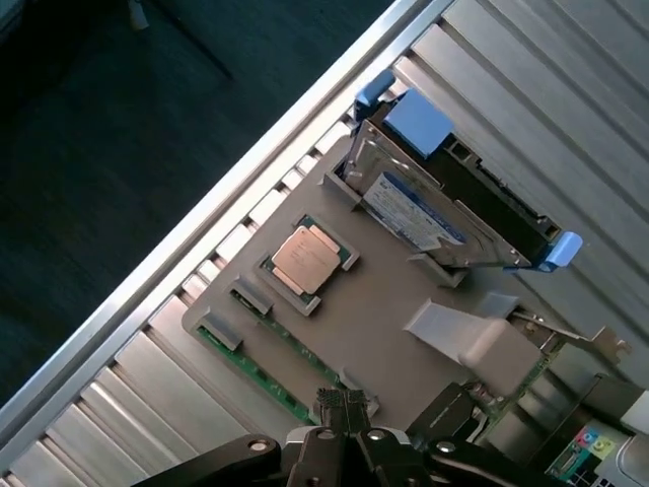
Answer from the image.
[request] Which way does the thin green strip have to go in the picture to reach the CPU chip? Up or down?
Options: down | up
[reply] up
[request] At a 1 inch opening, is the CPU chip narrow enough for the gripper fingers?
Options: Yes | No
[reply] No
